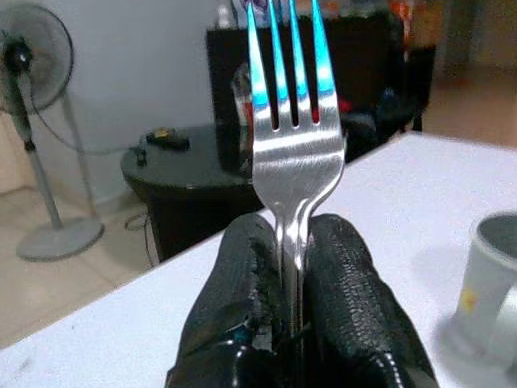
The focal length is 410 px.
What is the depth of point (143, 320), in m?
0.352
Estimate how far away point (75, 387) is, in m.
0.296
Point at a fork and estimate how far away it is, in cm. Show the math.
Position in the image: (299, 159)
Opposite edges: (253, 163), (343, 160)
Apparent span = √((343 - 253)² + (163 - 160)²) = 90 px
Actual span ≈ 2.5 cm
Depth = focal length × actual span / apparent span = 410 × 2.5 / 90 = 11.4 cm
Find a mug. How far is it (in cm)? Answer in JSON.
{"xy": [514, 314], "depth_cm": 23.5}
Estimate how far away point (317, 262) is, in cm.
7.6
